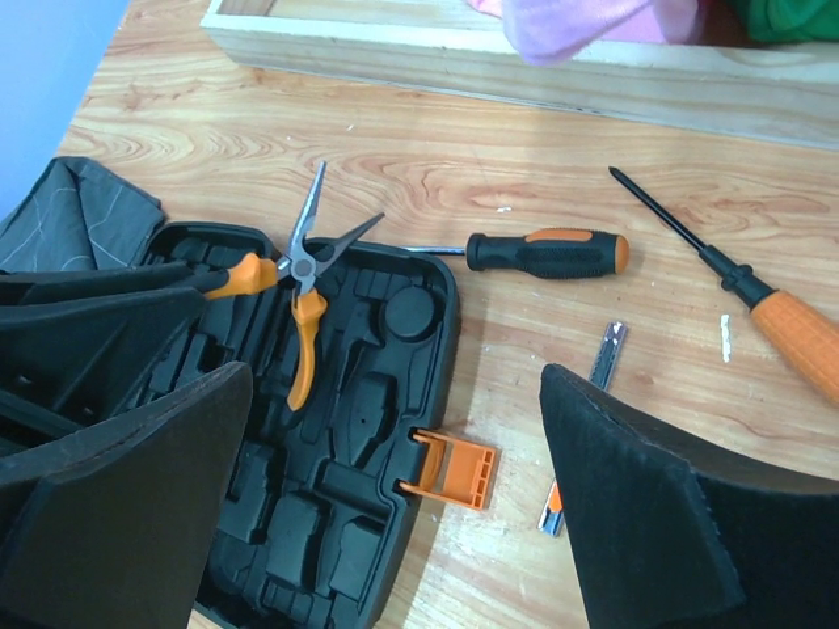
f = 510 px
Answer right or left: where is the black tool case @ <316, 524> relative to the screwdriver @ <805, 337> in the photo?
left
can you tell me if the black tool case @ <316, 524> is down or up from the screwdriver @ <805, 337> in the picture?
down
